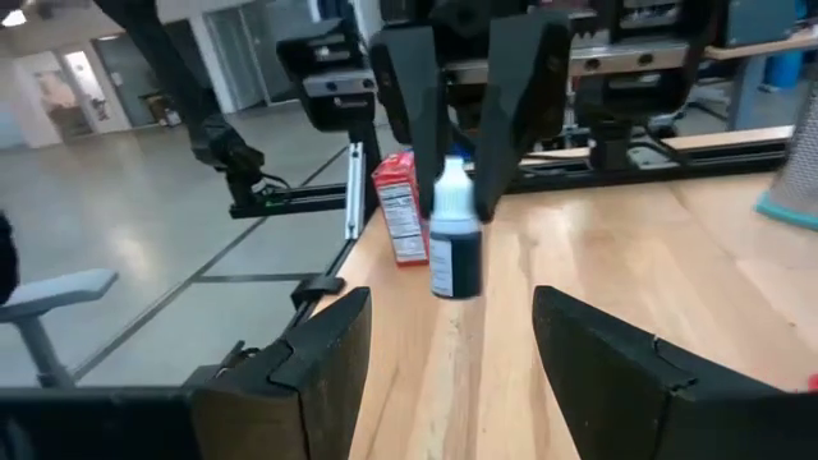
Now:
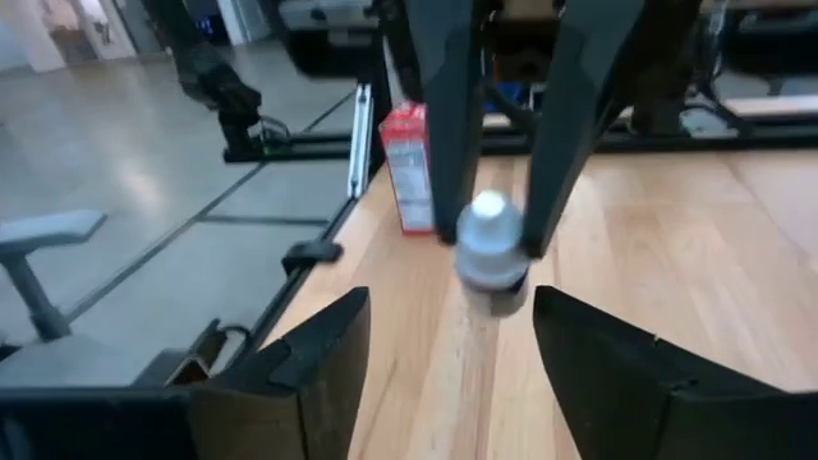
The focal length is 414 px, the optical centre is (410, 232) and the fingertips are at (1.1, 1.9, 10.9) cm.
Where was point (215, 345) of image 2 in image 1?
[239, 361]
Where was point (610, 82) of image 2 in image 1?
[519, 116]
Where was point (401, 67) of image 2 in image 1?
[393, 119]
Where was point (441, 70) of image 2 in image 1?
[421, 115]
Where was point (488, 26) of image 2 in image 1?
[450, 89]
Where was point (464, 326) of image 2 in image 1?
[454, 335]
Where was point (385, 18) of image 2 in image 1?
[382, 85]
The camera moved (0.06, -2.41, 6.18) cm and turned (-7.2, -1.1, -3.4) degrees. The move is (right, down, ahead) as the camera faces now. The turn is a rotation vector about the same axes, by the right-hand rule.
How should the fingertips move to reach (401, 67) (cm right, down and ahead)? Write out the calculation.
Match in image 1: (393, 119)
Lens distortion: small
Corrected for the turn = (393, 119) rotated by (7.2, 1.1, 3.4) degrees = (409, 60)
Disparity in x = 409 - 401 = 8 px, too small to triangulate
Depth by eye ≈ 13.7 cm
Right of the camera = (x - centre x) × depth / focal length = (401 - 410) × 13.7 / 414 = -0.3 cm
Down from the camera = (y - centre y) × depth / focal length = (67 - 232) × 13.7 / 414 = -5.5 cm
From the fingertips = (right, down, depth) - fingertips = (-0.3, -5.5, 13.7) - (1.1, 1.9, 10.9) = (-1.4, -7.4, 2.8) cm
Between the fingers? no
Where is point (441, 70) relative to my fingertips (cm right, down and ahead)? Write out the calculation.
Match in image 1: (421, 115)
Lens distortion: small, but there's too little parallax to triangulate reliably
Depth by eye ≈ 9.9 cm
Right of the camera = (x - centre x) × depth / focal length = (441 - 410) × 9.9 / 414 = 0.7 cm
Down from the camera = (y - centre y) × depth / focal length = (70 - 232) × 9.9 / 414 = -3.9 cm
From the fingertips = (right, down, depth) - fingertips = (0.7, -3.9, 9.9) - (1.1, 1.9, 10.9) = (-0.4, -5.8, -1.0) cm
Between the fingers? no
